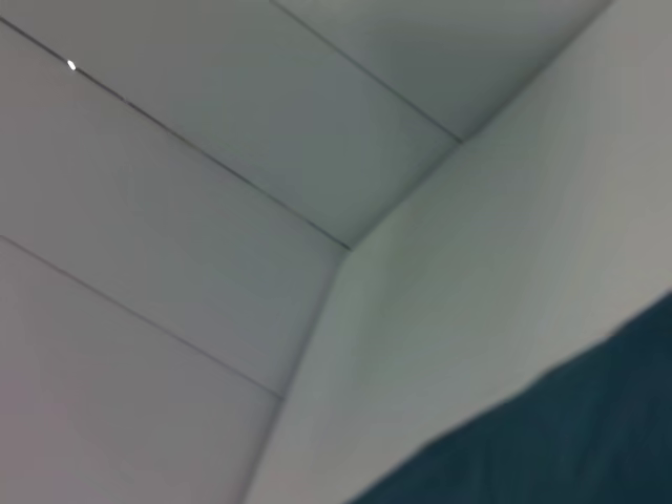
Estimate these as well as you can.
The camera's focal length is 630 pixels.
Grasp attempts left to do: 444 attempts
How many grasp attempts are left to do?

444 attempts

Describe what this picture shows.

A tilted, slightly blurry view of pale panels with thin dark seams meeting a plain off-white surface, with dark teal material in the lower right.

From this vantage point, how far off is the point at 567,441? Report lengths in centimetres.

Approximately 37.3 centimeters

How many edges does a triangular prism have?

Nine edges

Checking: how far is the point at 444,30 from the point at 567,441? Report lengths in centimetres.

Approximately 72.4 centimeters

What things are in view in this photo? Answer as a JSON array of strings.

["pale panels with thin dark seams", "plain off-white surface", "dark teal material"]

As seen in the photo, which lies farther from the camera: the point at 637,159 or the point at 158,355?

The point at 158,355

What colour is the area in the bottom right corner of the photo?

It is a dark teal, or blue-green.

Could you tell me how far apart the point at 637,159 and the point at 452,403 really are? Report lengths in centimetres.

Approximately 27.6 centimeters

